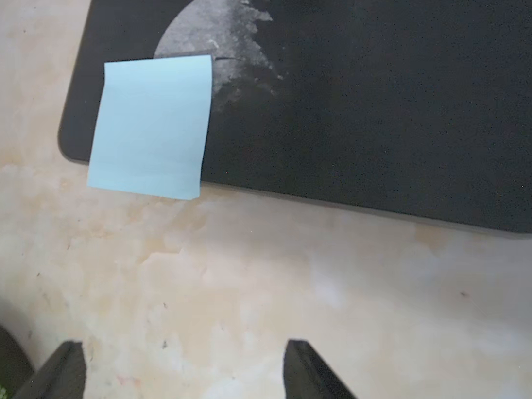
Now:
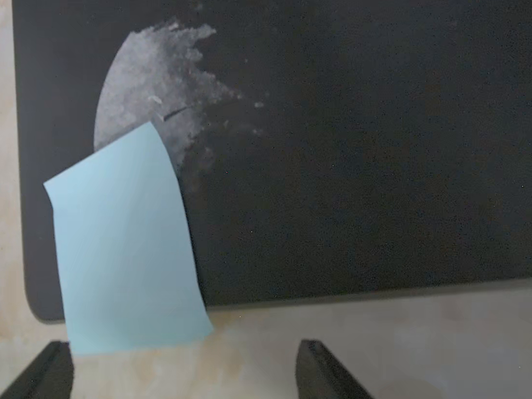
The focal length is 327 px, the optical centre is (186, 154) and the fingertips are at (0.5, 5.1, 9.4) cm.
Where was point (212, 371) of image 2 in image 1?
[184, 223]
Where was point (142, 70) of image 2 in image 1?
[211, 19]
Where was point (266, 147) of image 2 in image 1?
[275, 103]
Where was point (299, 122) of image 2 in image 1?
[299, 96]
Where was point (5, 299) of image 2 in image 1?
[25, 137]
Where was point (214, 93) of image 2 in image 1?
[255, 58]
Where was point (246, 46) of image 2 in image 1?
[287, 39]
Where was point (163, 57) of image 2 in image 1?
[229, 18]
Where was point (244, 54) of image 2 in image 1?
[284, 43]
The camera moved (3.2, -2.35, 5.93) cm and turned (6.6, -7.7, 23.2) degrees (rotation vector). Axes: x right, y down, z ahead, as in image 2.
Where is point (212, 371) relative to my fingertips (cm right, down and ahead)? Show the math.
Match in image 1: (184, 223)
Lens distortion: small
Without the rotation = (184, 223) rotated by (-6.6, 7.7, -23.2) degrees = (264, 250)
Parallax in y = 250 - 371 = -121 px
Pixels from centre = 250 - 154 = 96 px
Depth = (focal length * move down - pixels from centre * move ahead) / parallax = (327 * (-2.35) - 96 * 5.93) / (-121) = (-768.45 - 569.28) / (-121) = -1337.73 / (-121) = 11.1 cm
Right of the camera ≈ 0.9 cm
Down from the camera ≈ 6.9 cm
Offset = (right, down, depth) - fingertips = (0.9, 6.9, 11.1) - (0.5, 5.1, 9.4) = (0.4, 1.8, 1.7) cm
Between the fingers? no
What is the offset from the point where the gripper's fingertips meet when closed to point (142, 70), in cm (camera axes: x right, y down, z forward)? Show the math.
Match in image 1: (211, 19)
Lens distortion: small, but non-square pixels can throw off triangulation
Depth ≈ 13.5 cm
Right of the camera ≈ -1.8 cm
Down from the camera ≈ -3.2 cm
Offset = (right, down, depth) - fingertips = (-1.8, -3.2, 13.5) - (0.5, 5.1, 9.4) = (-2.3, -8.3, 4.1) cm
Between the fingers? no
